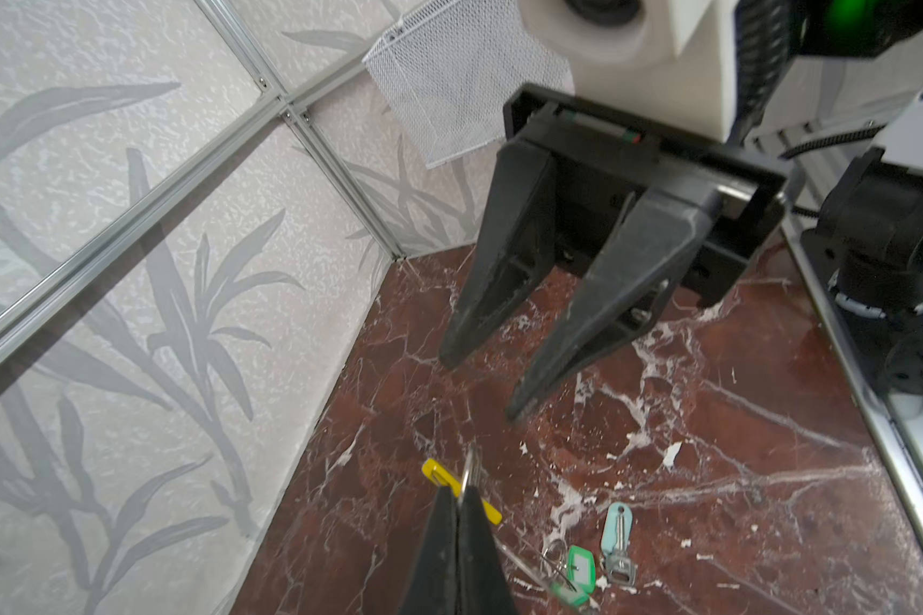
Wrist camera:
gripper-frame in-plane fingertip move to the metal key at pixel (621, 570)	right 14.8 centimetres, down 26.5 centimetres
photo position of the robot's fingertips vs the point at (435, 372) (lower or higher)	lower
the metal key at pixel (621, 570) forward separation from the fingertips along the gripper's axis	12.7 centimetres
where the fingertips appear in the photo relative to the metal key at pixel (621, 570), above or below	above
